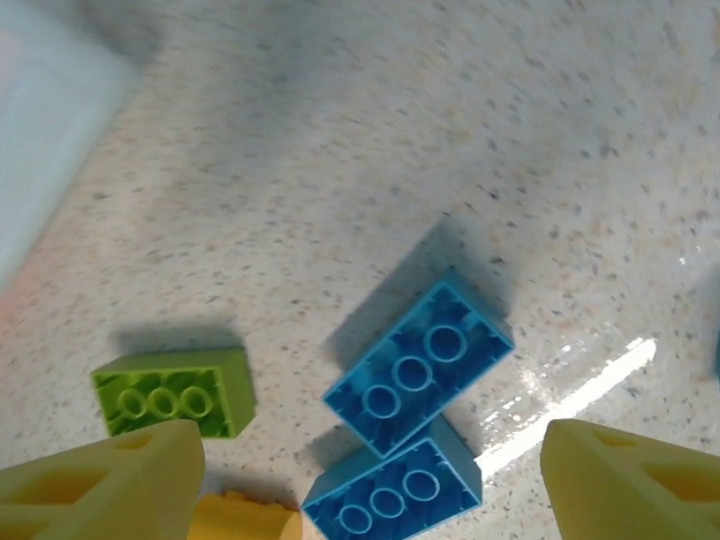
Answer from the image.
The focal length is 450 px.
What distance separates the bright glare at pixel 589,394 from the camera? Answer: Its depth is about 16 cm.
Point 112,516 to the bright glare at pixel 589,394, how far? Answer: Roughly 15 cm in a straight line.
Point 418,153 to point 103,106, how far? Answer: That's roughly 11 cm.
